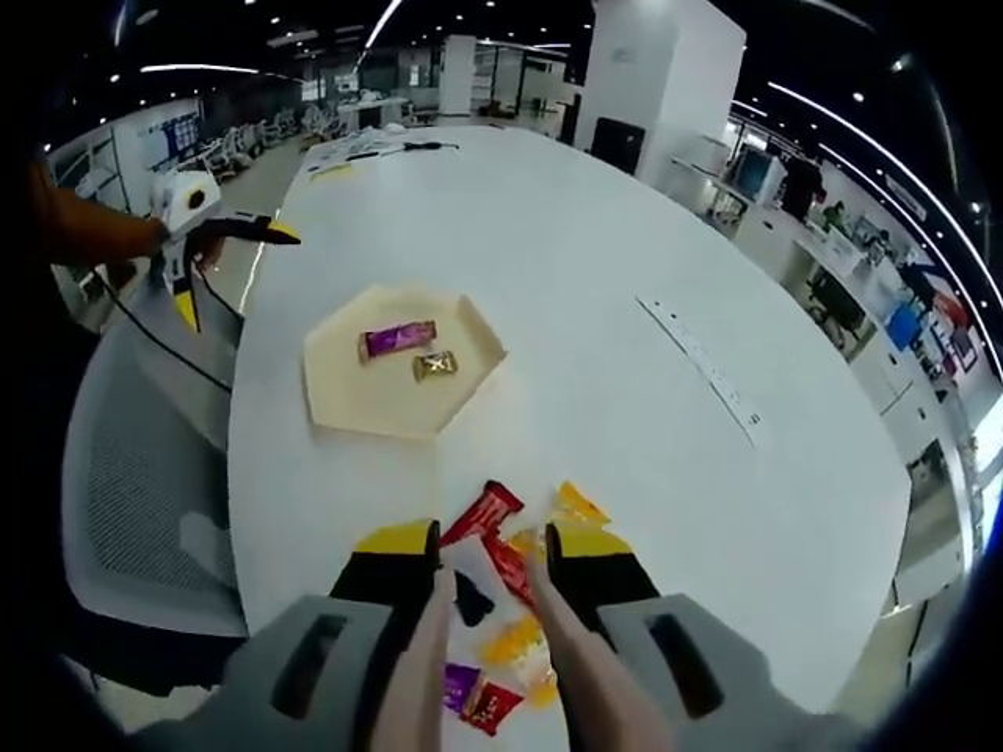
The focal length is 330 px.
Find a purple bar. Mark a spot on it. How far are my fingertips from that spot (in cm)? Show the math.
Where the fingertips would meet: at (524, 514), depth ≈ 12.8 cm
Purple bar: at (395, 337), depth ≈ 34.4 cm
Forward = object depth − fingertip depth = 34.4 − 12.8 = 21.6 cm
Right of the fingertips ≈ -12.0 cm
Down from the fingertips ≈ -10.0 cm
Straight-line distance = √(forward² + right² + down²) = √(21.6² + (-12.0)² + (-10.0)²) = 26.7 cm
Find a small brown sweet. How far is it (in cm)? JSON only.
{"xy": [434, 365], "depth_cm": 33.6}
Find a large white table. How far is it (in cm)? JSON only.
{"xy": [627, 282], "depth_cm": 49.8}
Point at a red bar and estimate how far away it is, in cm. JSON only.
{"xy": [483, 511], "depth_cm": 24.9}
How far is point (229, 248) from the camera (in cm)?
215.2
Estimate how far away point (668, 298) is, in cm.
48.6
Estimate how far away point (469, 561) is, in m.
0.223
